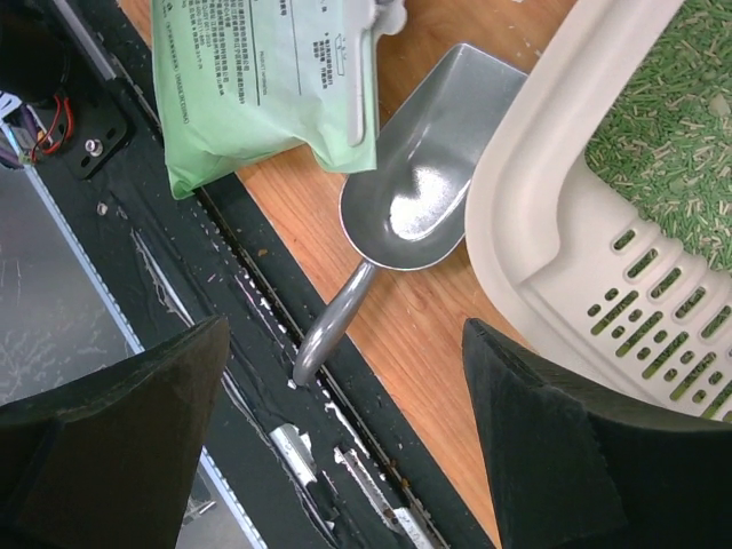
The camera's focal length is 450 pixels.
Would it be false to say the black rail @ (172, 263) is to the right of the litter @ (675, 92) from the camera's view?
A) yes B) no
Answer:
A
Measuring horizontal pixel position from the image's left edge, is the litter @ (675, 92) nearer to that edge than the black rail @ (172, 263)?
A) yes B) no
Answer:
B
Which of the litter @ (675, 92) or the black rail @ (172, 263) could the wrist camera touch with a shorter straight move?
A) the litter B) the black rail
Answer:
A
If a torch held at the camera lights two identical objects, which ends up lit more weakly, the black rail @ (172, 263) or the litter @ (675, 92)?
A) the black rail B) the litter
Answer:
A
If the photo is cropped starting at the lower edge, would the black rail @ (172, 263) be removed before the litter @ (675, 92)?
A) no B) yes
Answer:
B
